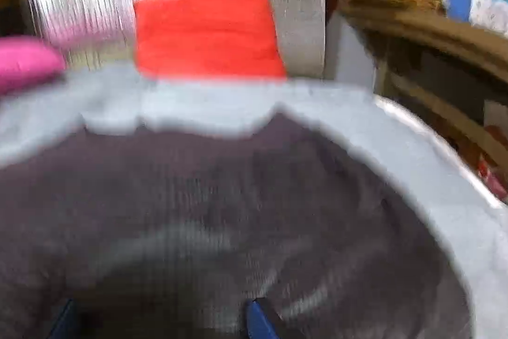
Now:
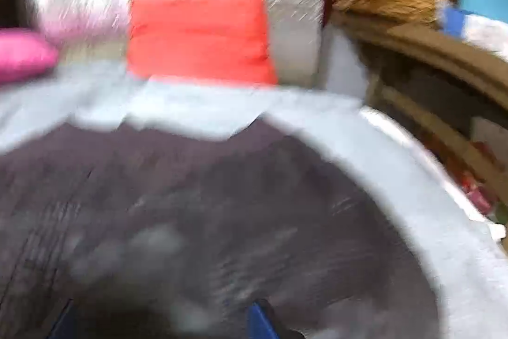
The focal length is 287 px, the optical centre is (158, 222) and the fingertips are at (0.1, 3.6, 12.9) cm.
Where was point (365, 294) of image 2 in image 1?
[390, 289]
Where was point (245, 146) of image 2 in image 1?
[264, 141]
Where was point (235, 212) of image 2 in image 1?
[254, 208]
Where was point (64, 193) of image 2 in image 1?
[77, 196]
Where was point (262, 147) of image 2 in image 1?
[282, 142]
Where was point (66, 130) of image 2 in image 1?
[81, 135]
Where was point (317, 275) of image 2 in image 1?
[339, 270]
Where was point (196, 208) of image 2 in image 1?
[212, 206]
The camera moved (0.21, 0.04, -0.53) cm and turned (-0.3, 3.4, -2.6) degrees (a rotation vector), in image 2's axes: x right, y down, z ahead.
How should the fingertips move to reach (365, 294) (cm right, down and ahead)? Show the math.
In image 1: (390, 289)
Lens distortion: too large to triangulate
Estimated depth ~ 14.4 cm
Right of the camera ~ 13.2 cm
Down from the camera ~ 4.6 cm
Offset = (right, down, depth) - fingertips = (13.2, 4.6, 14.4) - (0.1, 3.6, 12.9) = (13.1, 1.0, 1.5) cm
Between the fingers? no
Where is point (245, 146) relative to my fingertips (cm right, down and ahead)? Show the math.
In image 1: (264, 141)
Lens distortion: too large to triangulate
Estimated depth ~ 26.4 cm
Right of the camera ~ 8.5 cm
Down from the camera ~ -7.5 cm
Offset = (right, down, depth) - fingertips = (8.5, -7.5, 26.4) - (0.1, 3.6, 12.9) = (8.4, -11.1, 13.5) cm
Between the fingers? no
